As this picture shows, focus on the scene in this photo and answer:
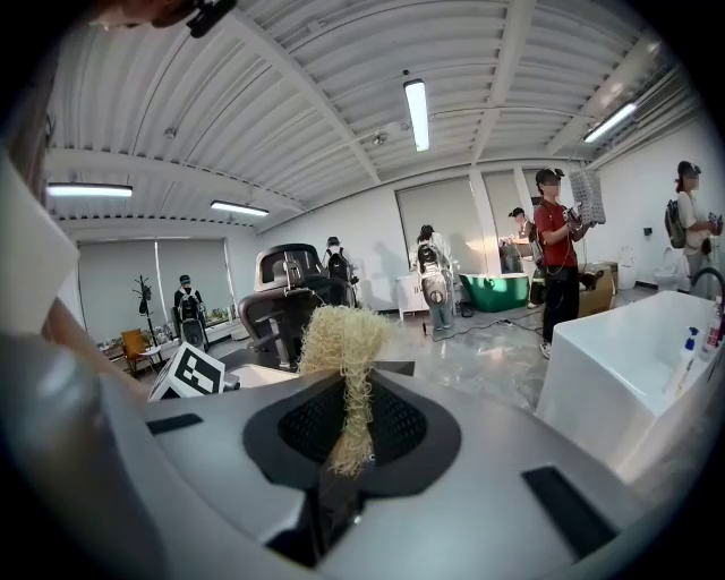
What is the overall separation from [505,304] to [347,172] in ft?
11.991

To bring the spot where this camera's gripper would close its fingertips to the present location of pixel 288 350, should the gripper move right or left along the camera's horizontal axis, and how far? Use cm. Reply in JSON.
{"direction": "left", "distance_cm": 23.2}

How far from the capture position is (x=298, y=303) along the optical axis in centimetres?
73.5

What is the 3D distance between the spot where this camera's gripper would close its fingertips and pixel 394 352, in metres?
1.998

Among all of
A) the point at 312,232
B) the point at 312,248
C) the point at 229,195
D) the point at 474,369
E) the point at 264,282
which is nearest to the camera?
the point at 264,282

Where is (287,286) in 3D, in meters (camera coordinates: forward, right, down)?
(0.693, -0.314, 0.001)

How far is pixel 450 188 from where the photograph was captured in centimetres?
296.5

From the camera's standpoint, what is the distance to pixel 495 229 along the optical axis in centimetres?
271.3

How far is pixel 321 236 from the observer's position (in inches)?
154.86

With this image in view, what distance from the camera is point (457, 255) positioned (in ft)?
10.227

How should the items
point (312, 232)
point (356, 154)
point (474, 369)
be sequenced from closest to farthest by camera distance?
point (474, 369)
point (356, 154)
point (312, 232)

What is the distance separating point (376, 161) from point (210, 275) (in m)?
4.625

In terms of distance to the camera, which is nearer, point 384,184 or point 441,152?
point 441,152

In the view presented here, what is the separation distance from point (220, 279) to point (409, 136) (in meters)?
5.193

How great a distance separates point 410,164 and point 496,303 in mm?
2994

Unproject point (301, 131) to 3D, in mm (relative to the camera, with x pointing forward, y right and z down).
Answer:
(1700, -766, -1993)

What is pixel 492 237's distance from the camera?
276.0 centimetres

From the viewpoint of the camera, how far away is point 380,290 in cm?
362.0

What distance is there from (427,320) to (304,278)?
2.505m

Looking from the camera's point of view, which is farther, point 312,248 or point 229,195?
point 229,195

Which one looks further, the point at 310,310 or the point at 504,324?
the point at 504,324

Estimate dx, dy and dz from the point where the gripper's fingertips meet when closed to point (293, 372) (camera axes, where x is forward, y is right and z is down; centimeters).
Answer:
(36.9, -20.0, 21.4)

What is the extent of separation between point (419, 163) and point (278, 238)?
392.9 cm

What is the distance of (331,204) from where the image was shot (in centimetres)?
377.2

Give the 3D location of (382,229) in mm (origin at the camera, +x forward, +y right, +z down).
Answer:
(3473, 444, -1187)

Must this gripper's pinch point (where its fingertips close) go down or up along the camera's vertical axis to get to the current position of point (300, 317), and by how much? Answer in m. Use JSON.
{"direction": "down", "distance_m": 0.094}

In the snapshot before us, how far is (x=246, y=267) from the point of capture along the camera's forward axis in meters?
4.264
